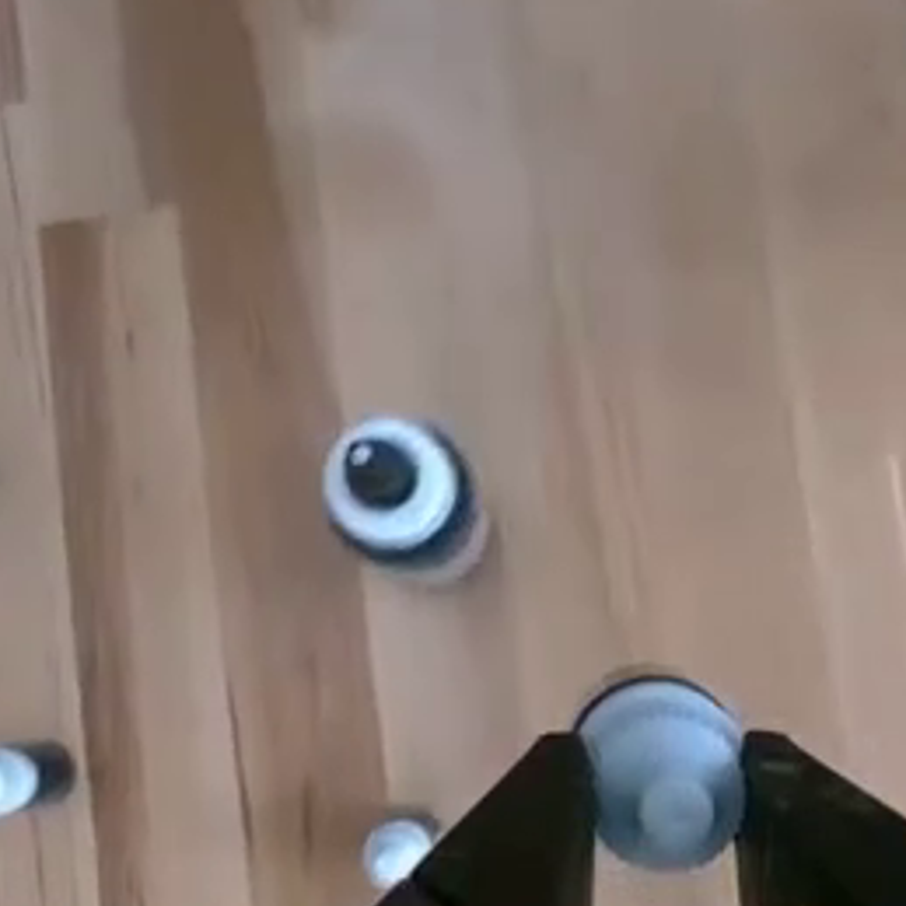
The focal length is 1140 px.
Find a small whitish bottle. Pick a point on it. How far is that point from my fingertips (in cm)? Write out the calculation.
Where the fingertips would meet: pixel (663, 779), depth: about 10.9 cm
Small whitish bottle: pixel (655, 767), depth: about 10.1 cm
Forward = object depth - fingertip depth = 10.1 - 10.9 = -0.8 cm
Right of the fingertips: about -0.1 cm
Down from the fingertips: about -0.2 cm
Total distance = sqrt(forward^2 + right^2 + down^2) = sqrt((-0.8)^2 + (-0.1)^2 + (-0.2)^2) = 0.8 cm
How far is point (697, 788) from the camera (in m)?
0.10
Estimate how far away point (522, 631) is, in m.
0.34
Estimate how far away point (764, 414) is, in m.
0.34
